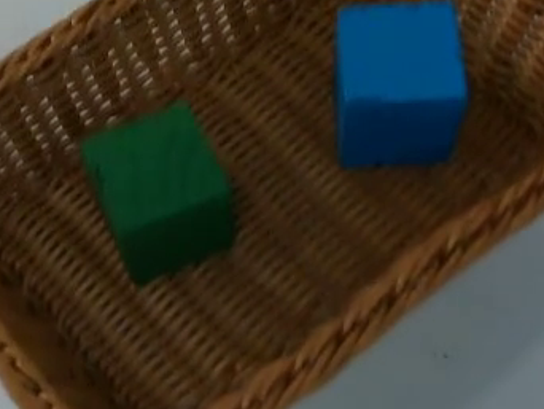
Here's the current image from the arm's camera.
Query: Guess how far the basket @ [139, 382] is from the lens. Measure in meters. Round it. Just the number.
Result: 0.41
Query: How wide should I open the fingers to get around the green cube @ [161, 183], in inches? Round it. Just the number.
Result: 2
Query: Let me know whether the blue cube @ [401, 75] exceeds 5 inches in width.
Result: Nope
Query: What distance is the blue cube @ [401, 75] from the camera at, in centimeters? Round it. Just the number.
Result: 40
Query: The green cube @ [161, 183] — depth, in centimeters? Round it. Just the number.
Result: 39
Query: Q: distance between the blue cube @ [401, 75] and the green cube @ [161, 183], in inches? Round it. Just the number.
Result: 4
